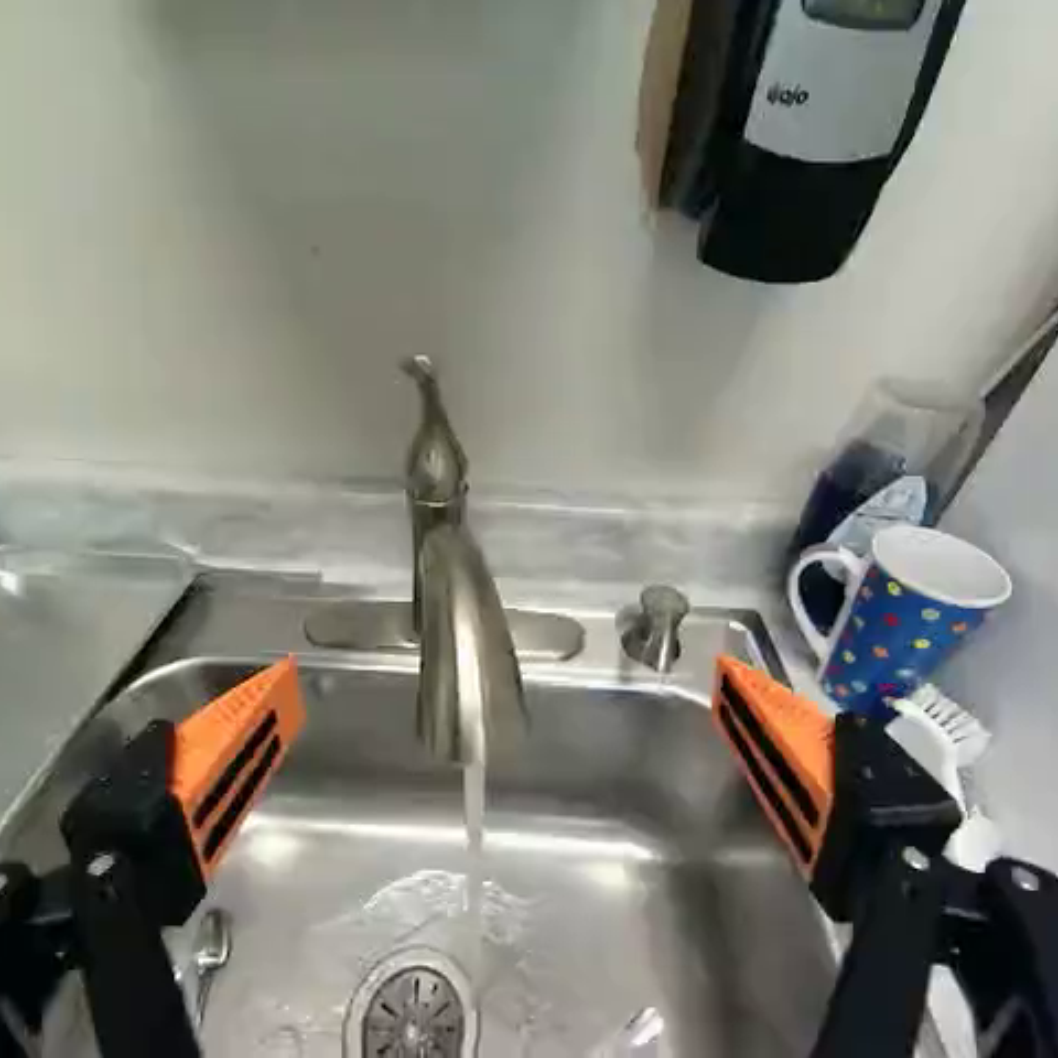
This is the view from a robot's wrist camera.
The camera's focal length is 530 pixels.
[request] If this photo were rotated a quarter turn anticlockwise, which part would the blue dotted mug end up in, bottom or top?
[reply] Top
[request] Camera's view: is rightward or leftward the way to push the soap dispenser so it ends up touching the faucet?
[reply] Leftward
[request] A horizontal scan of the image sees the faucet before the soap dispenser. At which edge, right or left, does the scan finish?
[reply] Right
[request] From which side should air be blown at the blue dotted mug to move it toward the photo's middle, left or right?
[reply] Right
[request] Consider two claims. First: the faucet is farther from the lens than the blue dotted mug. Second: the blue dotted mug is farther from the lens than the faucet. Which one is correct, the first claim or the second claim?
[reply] The second claim
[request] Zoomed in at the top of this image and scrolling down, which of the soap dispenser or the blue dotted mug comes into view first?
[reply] The soap dispenser
